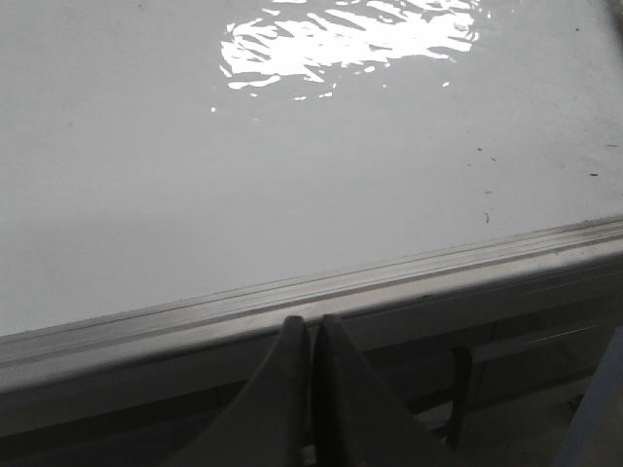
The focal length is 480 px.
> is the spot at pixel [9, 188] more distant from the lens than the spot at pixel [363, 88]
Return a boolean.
False
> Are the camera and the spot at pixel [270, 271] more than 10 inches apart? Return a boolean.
False
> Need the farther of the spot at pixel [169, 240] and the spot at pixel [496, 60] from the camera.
spot at pixel [496, 60]
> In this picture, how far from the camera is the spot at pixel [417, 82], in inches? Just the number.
9
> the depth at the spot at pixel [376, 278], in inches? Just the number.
8
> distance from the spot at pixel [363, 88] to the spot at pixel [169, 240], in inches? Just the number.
4
